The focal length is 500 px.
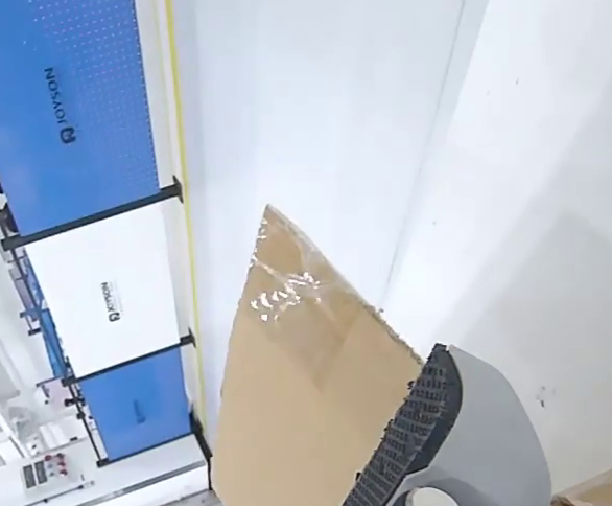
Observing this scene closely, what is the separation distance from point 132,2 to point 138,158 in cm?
80.4

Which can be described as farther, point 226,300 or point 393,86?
point 226,300

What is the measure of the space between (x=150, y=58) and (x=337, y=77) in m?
1.58

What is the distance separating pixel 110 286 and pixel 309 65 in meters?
2.25

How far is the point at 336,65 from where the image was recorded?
1.57 metres

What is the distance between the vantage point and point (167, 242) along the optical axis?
11.239 feet

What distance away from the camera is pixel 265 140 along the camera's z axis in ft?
6.89

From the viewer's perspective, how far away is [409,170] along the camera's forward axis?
144.9 cm

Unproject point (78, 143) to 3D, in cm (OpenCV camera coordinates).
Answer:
(-125.8, -64.1, 270.4)

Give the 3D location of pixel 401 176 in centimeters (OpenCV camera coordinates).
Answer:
(23.2, -19.9, 148.0)

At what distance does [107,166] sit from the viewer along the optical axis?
287.4 centimetres

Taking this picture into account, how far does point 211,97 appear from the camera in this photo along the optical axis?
96.49 inches

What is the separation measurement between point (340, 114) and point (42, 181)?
1.89 metres

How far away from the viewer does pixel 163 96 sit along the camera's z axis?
2.90m

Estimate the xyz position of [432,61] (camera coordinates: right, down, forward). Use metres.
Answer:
(0.260, -0.413, 1.273)

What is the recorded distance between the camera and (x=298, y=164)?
76.57 inches

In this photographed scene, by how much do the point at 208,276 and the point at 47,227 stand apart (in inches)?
43.57

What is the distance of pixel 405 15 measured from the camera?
129.4cm

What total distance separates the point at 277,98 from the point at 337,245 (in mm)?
563
